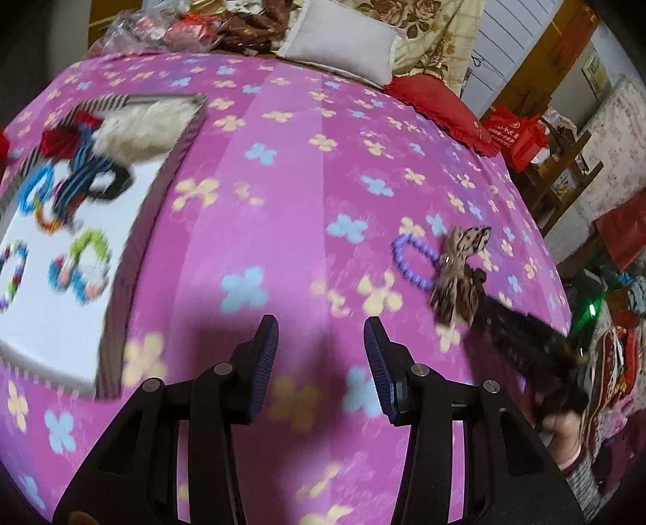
Could you estimate how far point (479, 256) is from the camera, in cm? Approximately 31.0 cm.
Would you say point (226, 284) lies more than 9 cm from where the camera is? yes
what is distance of point (481, 297) to the camera
I need it in cm. 23.3 cm, roughly.
How far away does point (482, 353) sit from the point where this was shot, in cm? Its depth is about 22.5 cm.
Is point (197, 343) or is point (249, 401) the farther one from the camera? Point (197, 343) is the farther one.
How far off is point (110, 229) from whoever took this picture, in cm? The depth is 15.6 cm.
